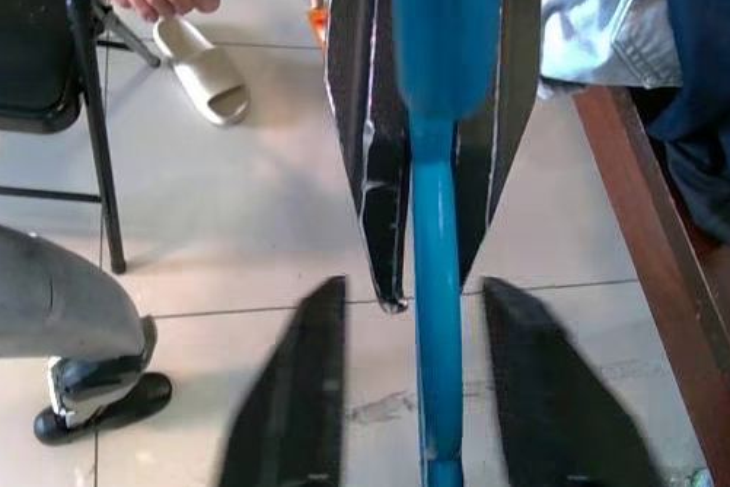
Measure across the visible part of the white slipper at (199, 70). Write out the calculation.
Real size ≈ 9.7 cm
Opposite edges: (181, 82), (225, 54)
Size in the image = √((225 − 181)² + (82 − 54)²) = 52 px
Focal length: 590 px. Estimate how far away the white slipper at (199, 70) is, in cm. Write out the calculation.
Depth = focal length × real size ÷ size in the image = 590 × 9.7 ÷ 52 = 110.1 cm
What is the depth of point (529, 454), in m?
0.078
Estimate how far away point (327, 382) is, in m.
0.083
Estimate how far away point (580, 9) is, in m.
0.343
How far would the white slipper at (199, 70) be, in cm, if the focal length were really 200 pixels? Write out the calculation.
Depth = focal length × real size ÷ size in the image = 200 × 9.7 ÷ 52 = 37.3 cm
